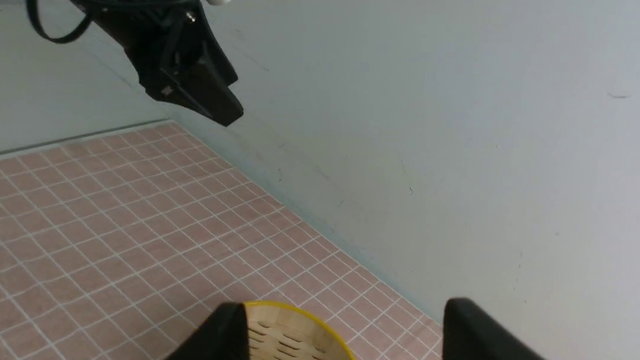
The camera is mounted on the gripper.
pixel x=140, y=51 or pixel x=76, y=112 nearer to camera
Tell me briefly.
Pixel x=140, y=51.

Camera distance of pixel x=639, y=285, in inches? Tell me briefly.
Around 27.0 inches.

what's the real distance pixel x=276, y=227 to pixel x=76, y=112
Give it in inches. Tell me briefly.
Around 20.0 inches.

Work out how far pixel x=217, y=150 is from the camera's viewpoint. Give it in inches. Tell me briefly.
About 46.4 inches from the camera.

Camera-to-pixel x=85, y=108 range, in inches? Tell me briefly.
Maybe 46.3 inches.

